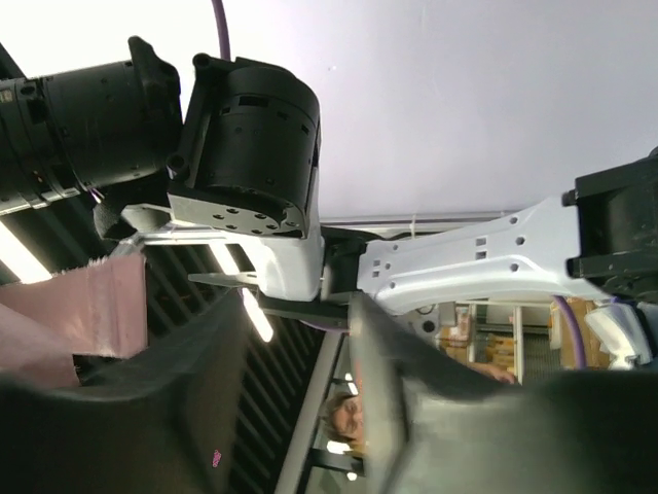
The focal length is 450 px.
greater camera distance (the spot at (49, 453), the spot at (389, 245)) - The spot at (389, 245)
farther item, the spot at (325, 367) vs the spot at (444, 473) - The spot at (325, 367)
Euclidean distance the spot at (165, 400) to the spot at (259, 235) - 0.181 metres
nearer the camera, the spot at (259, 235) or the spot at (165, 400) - The spot at (165, 400)
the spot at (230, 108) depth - 0.216 metres
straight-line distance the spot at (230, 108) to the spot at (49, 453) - 0.198 metres
